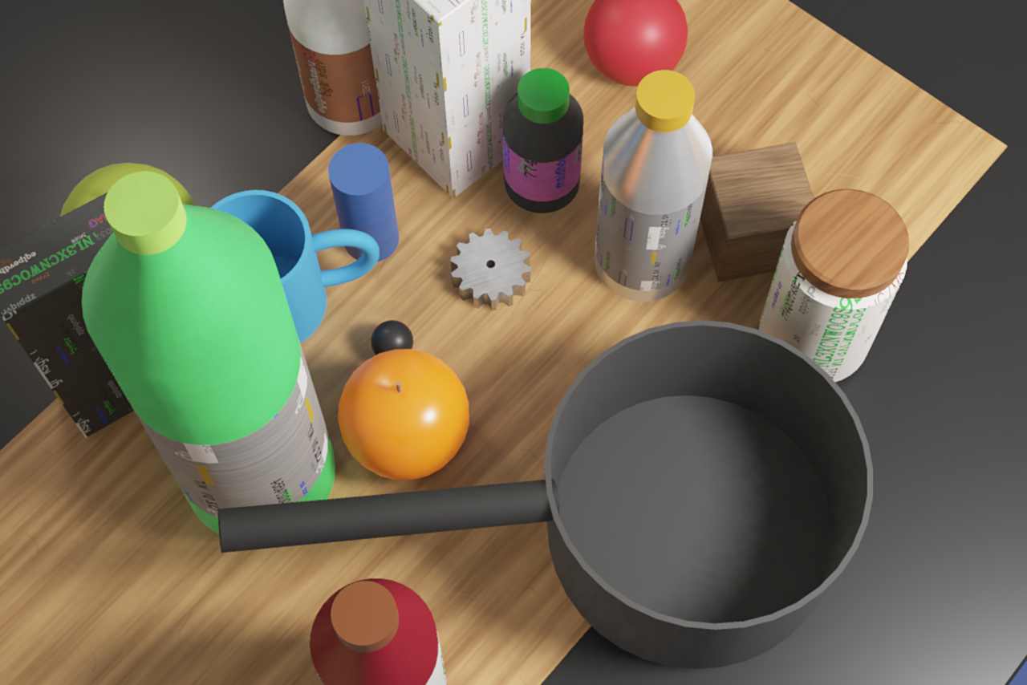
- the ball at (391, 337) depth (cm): 92
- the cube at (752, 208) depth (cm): 92
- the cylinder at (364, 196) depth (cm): 90
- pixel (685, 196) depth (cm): 85
